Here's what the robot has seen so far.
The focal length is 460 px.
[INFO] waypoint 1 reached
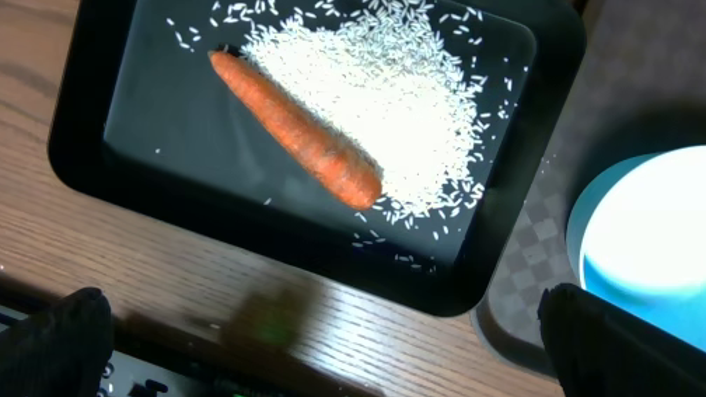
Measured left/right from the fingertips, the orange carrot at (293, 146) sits 1.7cm to the left.
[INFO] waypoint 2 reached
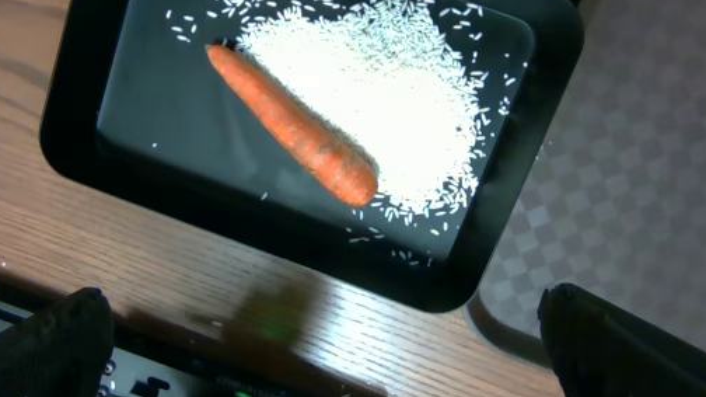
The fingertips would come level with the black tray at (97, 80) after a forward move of 20.9cm.
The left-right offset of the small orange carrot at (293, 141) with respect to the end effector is 1.7cm to the left.
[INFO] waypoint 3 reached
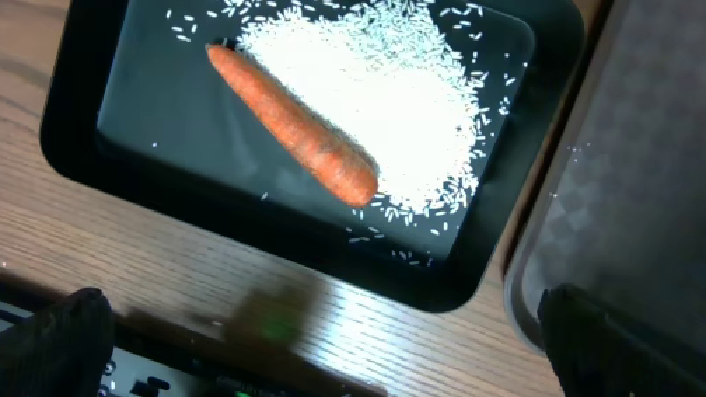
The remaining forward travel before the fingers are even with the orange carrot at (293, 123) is 18.0cm.
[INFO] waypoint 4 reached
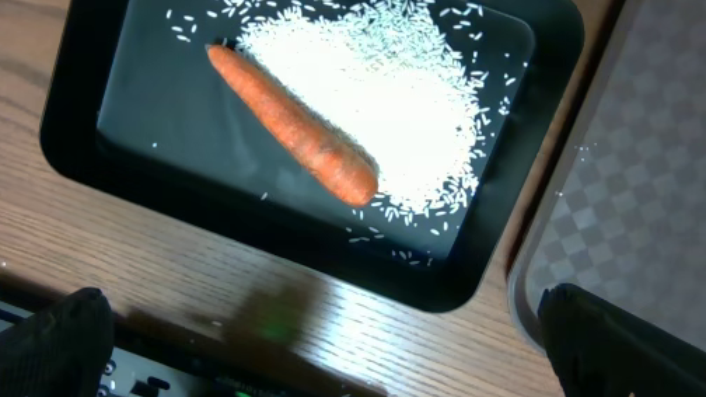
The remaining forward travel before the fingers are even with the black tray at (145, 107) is 20.9cm.
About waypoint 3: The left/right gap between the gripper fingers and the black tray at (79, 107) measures 15.3cm to the left.
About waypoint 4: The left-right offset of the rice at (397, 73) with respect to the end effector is 4.6cm to the right.
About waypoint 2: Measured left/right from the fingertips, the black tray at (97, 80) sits 14.4cm to the left.
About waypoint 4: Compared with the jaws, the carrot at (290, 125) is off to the left.
